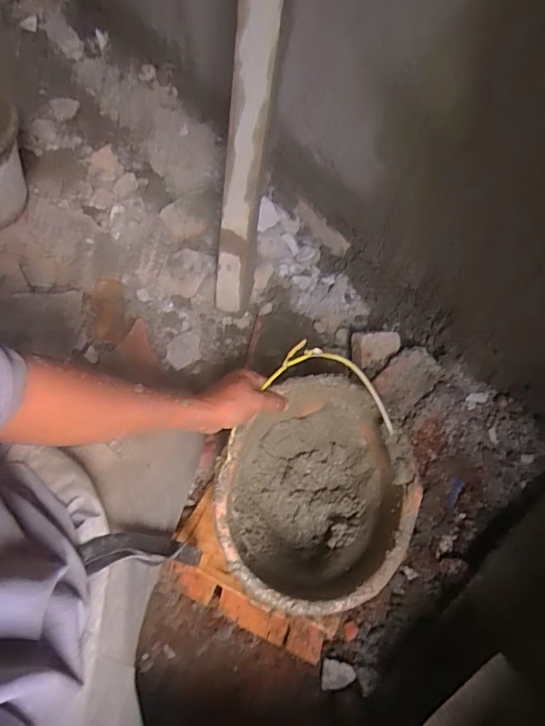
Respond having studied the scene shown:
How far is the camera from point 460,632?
2.089ft

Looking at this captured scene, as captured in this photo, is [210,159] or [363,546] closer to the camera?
[363,546]

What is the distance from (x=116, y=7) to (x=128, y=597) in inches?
45.48

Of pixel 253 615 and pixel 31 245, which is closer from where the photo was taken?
pixel 253 615

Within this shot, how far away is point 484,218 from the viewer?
74.3 centimetres

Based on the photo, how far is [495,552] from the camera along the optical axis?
69.4cm

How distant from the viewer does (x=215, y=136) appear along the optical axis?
98.7 centimetres

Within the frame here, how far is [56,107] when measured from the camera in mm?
1019

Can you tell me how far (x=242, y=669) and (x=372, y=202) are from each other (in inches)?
31.07

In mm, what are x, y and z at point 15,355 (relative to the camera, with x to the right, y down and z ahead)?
(-227, -6, 413)

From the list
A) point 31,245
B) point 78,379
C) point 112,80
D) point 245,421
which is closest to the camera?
point 78,379

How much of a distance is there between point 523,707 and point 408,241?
70.4cm

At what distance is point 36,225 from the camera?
908 millimetres

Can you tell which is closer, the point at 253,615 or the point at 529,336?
the point at 253,615

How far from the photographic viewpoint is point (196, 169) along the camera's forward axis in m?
0.965

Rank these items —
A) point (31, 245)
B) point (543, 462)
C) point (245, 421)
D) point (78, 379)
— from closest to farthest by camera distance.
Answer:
point (78, 379)
point (245, 421)
point (543, 462)
point (31, 245)

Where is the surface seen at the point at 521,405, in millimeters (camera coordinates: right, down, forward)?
(418, 72, 786)

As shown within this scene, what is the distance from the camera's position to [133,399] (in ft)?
1.603

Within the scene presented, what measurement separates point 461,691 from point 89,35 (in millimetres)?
1437

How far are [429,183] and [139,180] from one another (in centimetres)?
56.3

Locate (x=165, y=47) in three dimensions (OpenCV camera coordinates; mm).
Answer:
(-226, -669, 994)

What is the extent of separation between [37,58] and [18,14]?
0.426 feet

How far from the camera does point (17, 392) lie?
402 millimetres
